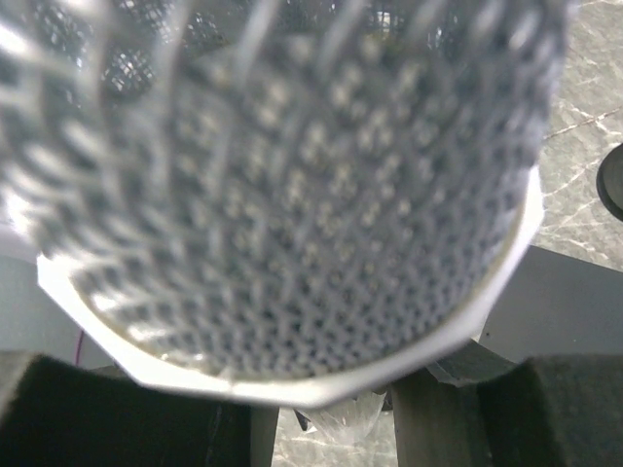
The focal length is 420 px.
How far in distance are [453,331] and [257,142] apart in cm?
4.4

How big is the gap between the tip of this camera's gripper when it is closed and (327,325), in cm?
8.8

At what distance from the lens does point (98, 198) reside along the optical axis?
0.167ft

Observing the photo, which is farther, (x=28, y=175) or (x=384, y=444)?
(x=384, y=444)

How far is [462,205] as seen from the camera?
0.188 feet

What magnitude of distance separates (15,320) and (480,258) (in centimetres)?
77.9

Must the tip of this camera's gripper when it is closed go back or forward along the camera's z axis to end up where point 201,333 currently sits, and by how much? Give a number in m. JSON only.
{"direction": "back", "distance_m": 0.087}

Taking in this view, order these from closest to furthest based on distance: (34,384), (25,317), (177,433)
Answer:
(34,384), (177,433), (25,317)

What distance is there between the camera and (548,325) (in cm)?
37.0

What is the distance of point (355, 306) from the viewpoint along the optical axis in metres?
0.061

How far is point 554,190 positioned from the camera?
1.516 feet

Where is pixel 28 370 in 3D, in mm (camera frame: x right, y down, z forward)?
(-23, 11, 36)

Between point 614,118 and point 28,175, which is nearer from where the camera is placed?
point 28,175

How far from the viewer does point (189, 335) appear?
0.204ft

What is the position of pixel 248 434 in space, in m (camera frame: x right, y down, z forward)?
(-0.013, 0.042, 0.089)

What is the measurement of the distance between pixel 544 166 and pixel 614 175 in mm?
73

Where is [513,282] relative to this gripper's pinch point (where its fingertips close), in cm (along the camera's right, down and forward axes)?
(18.8, 3.0, 24.6)

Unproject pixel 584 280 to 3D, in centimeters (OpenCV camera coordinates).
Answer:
(25.7, 4.5, 37.3)

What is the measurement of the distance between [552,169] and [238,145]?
51.7cm

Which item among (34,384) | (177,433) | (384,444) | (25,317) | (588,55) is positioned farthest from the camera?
(25,317)

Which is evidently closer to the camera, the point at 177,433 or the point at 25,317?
the point at 177,433

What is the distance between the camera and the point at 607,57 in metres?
0.491

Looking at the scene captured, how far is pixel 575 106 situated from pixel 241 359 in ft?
1.854

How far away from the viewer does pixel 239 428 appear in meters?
0.083

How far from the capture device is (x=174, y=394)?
0.054 meters

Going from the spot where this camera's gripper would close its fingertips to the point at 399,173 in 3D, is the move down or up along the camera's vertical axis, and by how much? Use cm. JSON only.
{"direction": "up", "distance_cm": 2.6}

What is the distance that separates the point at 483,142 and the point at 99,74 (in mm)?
45
